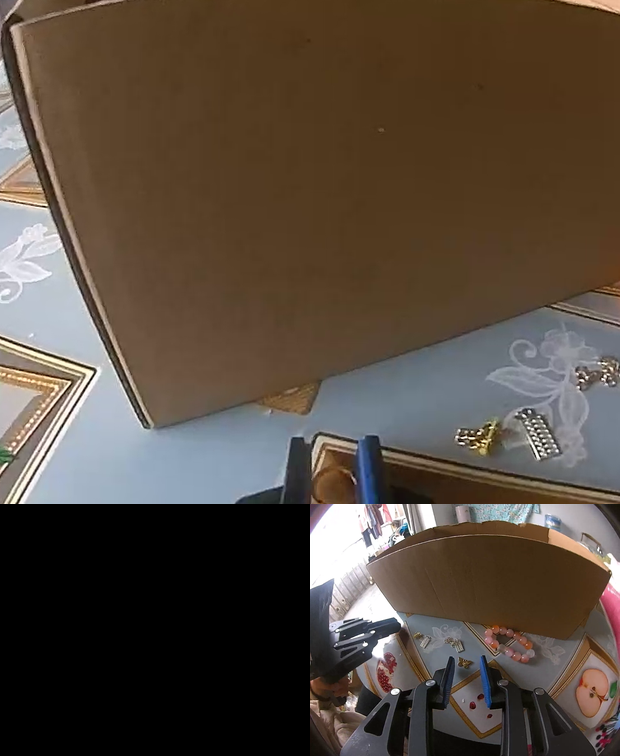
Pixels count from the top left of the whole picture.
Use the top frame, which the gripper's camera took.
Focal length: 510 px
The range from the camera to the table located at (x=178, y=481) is 4.8 inches.
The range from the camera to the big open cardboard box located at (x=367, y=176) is 4.0 inches.
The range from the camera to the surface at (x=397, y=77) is 3.4 inches.
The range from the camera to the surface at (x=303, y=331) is 5.0 inches.
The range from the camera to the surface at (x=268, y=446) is 5.2 inches.
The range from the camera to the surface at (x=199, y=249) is 3.9 inches.
